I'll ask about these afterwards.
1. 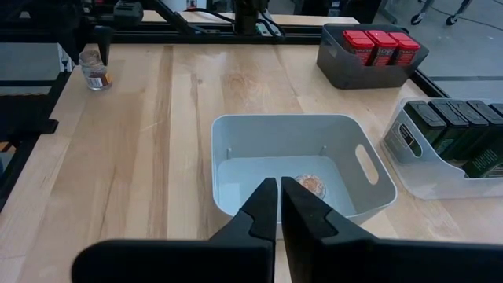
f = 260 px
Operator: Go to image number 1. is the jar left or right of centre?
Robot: Left
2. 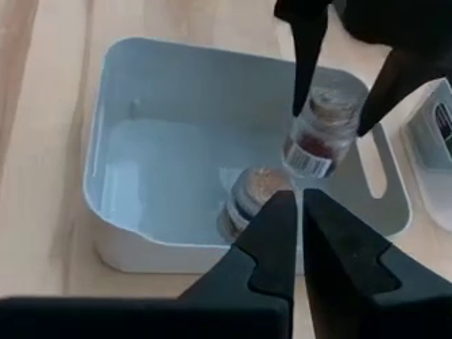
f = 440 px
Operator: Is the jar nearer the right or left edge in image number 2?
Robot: Right
